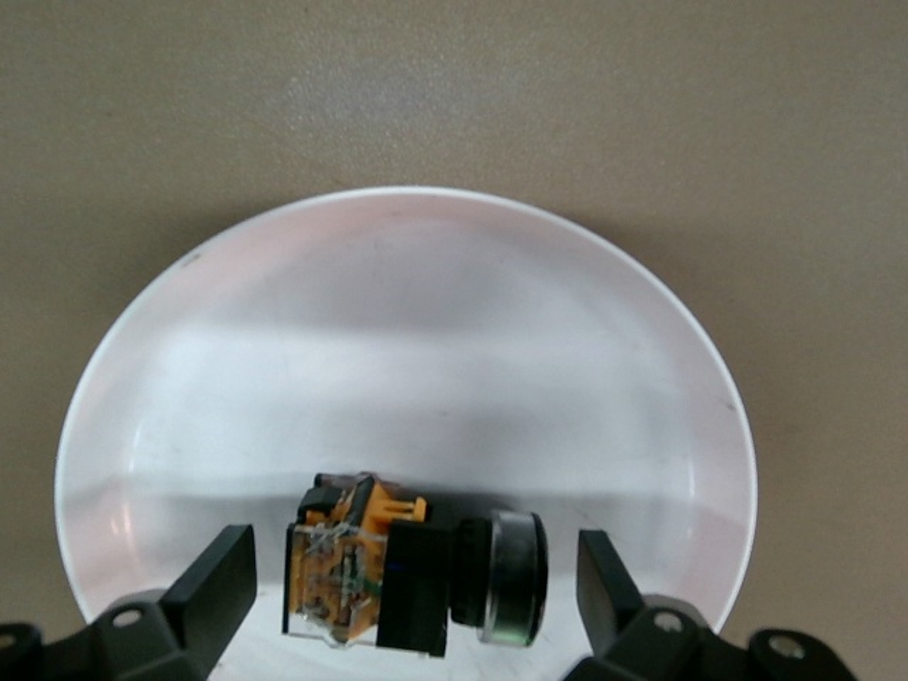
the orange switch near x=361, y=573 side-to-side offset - Left 1.4 centimetres
